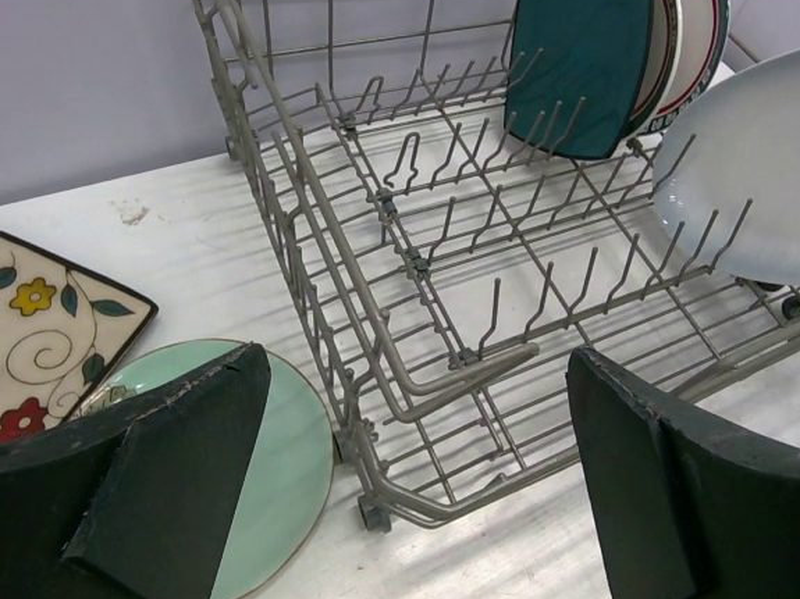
To line up with the cream floral plate located at x=70, y=320, the gripper must shift left.
In the gripper's forward direction, the gap from the tips to the cream floral plate located at x=70, y=320 measures 18.4 centimeters.
With respect to the fingers, the rack located at x=452, y=256 is located on the right.
To be level with the rack located at x=452, y=256, the gripper must still advance 29.0 centimeters.
